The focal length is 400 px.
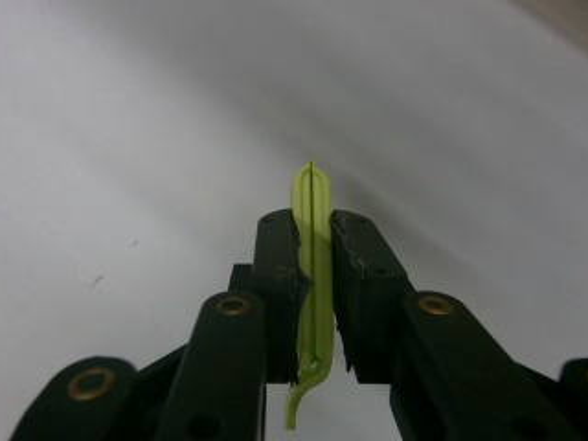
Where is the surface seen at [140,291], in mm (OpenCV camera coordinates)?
(-58, 27, 147)

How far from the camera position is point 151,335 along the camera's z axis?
0.146 metres

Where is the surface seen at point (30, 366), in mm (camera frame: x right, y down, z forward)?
(-98, 54, 143)

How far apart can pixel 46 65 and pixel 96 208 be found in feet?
0.198

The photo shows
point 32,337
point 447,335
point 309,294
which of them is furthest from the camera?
point 32,337

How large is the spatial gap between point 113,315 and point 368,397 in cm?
10.0

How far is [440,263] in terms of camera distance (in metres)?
0.153

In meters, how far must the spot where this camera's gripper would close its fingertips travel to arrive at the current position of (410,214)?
0.058

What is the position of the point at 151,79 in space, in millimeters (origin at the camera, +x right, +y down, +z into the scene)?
(-55, -55, 153)

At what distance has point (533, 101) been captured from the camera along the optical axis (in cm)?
15.8

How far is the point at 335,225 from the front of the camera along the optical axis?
0.092 meters

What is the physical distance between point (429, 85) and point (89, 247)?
0.144 metres

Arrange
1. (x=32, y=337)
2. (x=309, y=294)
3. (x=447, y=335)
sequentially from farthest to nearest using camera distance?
(x=32, y=337) > (x=309, y=294) > (x=447, y=335)

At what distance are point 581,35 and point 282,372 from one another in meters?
0.177

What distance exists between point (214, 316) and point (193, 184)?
94mm

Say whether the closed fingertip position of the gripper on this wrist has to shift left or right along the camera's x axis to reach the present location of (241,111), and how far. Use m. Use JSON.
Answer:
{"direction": "left", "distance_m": 0.025}

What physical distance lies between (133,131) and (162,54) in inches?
1.28

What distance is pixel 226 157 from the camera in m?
0.152

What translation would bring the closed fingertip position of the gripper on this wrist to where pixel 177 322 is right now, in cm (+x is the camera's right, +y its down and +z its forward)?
(-4.8, 3.2, 3.4)

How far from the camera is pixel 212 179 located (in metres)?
0.151

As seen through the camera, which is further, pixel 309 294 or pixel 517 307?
pixel 517 307

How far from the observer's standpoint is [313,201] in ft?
0.291

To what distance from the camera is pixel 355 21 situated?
0.517 ft

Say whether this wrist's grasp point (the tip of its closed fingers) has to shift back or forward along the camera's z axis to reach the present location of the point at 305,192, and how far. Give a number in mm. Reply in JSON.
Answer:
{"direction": "back", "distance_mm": 24}

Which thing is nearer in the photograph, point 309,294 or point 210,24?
point 309,294

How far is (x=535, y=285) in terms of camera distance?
15.4 cm

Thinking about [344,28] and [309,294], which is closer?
[309,294]
